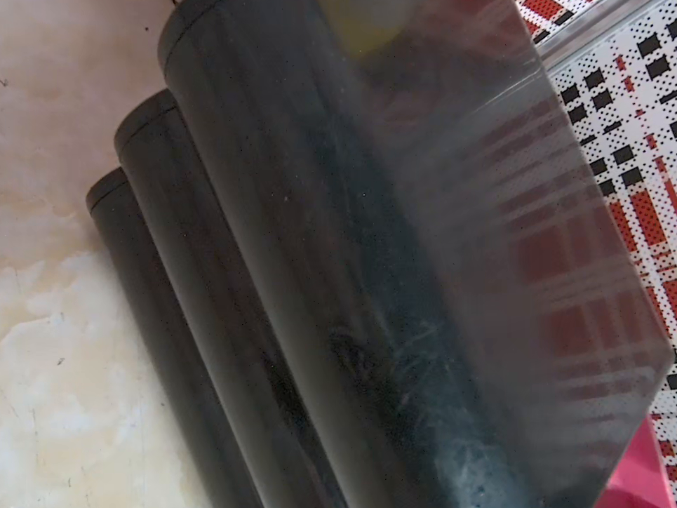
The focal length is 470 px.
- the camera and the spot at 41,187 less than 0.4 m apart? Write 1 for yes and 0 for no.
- 1
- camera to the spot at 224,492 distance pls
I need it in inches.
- 8.5 in
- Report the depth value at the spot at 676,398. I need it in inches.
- 26.4 in
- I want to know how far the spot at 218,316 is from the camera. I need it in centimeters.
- 18.1 cm
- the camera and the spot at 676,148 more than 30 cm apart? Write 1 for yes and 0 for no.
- 1
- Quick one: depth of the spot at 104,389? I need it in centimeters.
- 23.8 cm
